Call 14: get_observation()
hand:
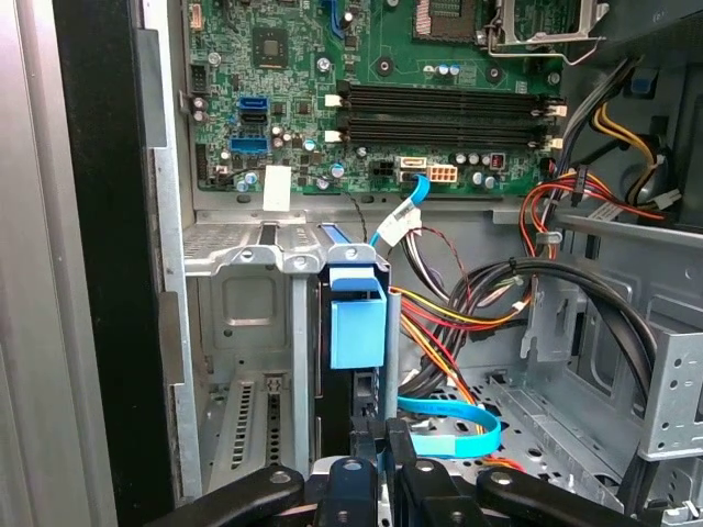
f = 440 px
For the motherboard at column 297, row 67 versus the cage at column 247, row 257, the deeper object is the motherboard.
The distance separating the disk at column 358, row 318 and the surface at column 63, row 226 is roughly 232 mm.
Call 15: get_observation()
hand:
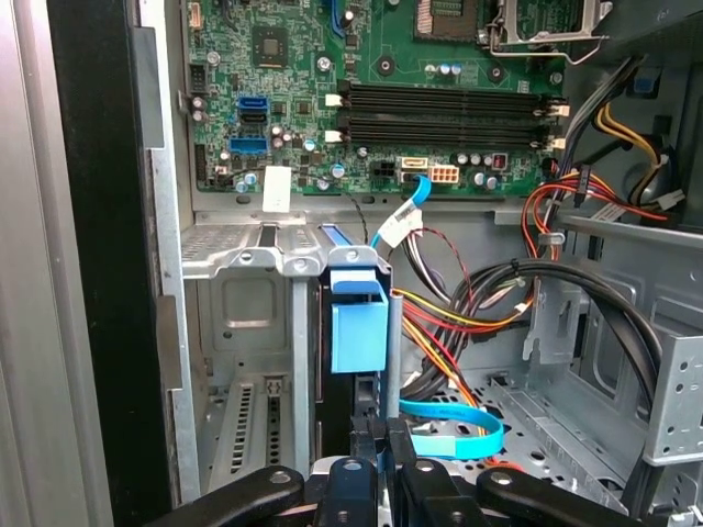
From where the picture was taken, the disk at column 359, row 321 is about 158 mm away.
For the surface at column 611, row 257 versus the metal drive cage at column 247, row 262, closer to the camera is the metal drive cage at column 247, row 262.
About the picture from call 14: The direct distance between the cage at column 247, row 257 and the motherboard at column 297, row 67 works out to 170 mm.
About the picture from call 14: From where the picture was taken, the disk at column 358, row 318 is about 161 mm away.
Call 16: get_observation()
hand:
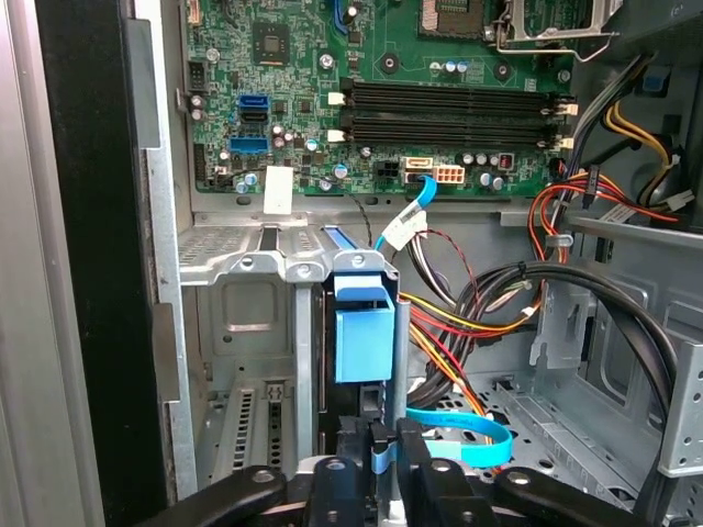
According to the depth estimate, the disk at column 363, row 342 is 152 mm from the camera.
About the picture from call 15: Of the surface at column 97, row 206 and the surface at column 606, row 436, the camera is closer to the surface at column 97, row 206.
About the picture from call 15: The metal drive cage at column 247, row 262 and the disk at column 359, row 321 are 45 mm apart.
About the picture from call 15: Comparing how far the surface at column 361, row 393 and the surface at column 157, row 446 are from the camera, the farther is the surface at column 361, row 393.
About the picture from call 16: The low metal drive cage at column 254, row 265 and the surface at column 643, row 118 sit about 318 mm from each other.
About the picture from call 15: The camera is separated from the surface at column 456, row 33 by 275 mm.
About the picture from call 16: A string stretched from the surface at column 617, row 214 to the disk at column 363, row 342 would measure 219 mm.
